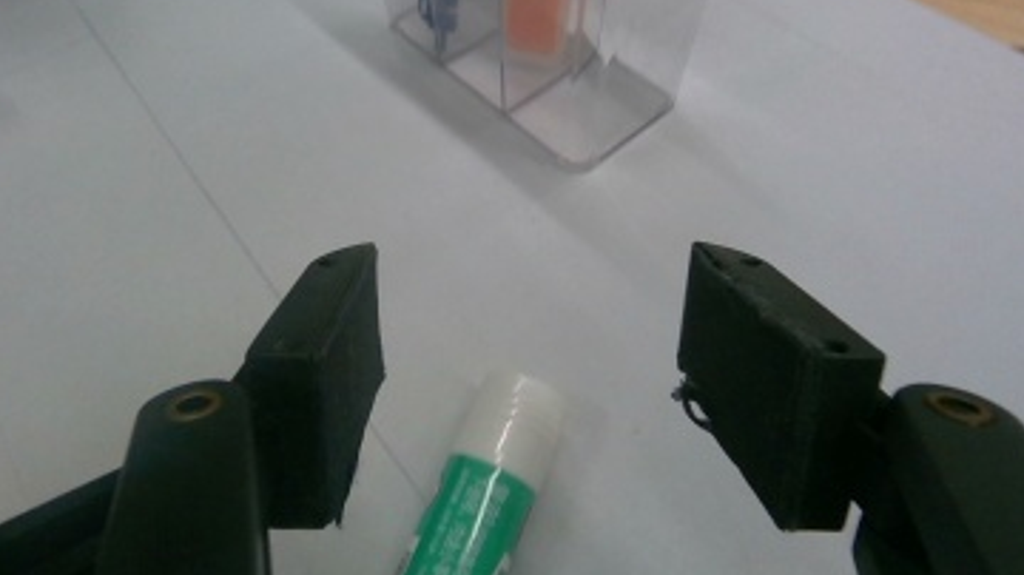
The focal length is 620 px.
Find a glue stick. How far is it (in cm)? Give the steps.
Location: (453, 565)
Edge pixels: (441, 478), (527, 517)
Apparent size = √((527 − 441)² + (517 − 478)²) = 94 px
Actual size ≈ 2.3 cm
Depth = focal length × actual size / apparent size = 620 × 2.3 / 94 = 15.2 cm
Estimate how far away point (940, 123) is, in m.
0.239
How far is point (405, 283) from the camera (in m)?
0.213
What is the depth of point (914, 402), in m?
0.066
